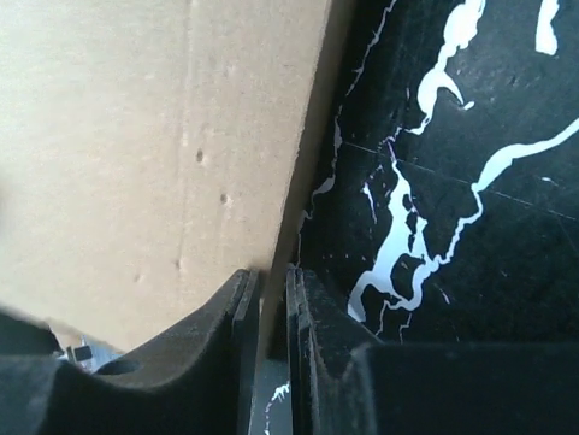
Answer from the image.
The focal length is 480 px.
Camera distance of the spot at <208, 397> in mm? Digits only. -> 73
Tell me: the spot at <526, 331> or the spot at <514, 377>, which is nearer the camera? -> spot at <514, 377>
Please tell me whether the spot at <476, 0> or the spot at <383, 130> is farther from the camera. -> spot at <383, 130>
Less than 80mm between the lens and the spot at <190, 193>? -> No
So how far away from us is the spot at <164, 116> in this picture in mm? Digits only. -> 160
From the spot at <526, 331>, how far is the spot at <208, 397> in mm? Digits only. -> 67
